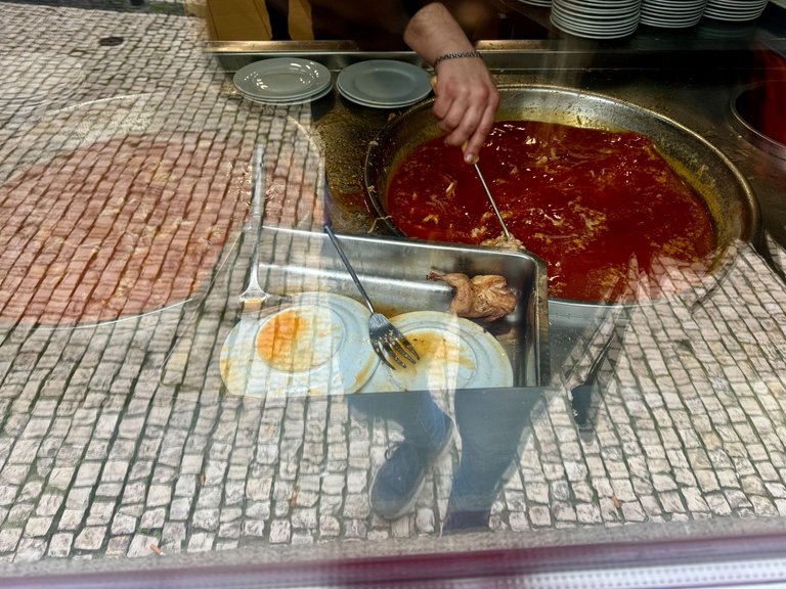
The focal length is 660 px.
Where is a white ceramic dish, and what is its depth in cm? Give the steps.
Location: (300, 350)
Edges: (220, 366), (367, 335)
Size in pixels = √((367 - 220)² + (366 - 335)²) = 150 px
Physical size ≈ 15.5 cm
Distance = focal length · physical size / size in pixels = 660 · 15.5 / 150 = 68.2 cm
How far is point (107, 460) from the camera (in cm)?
58.2
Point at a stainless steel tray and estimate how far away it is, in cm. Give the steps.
Location: (382, 284)
Edges: (191, 312), (544, 284)
Size in pixels = √((544 - 191)² + (312 - 284)²) = 354 px
Physical size ≈ 42.5 cm
Distance = focal length · physical size / size in pixels = 660 · 42.5 / 354 = 79.2 cm
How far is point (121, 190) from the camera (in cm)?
85.6
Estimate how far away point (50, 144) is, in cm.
88.4
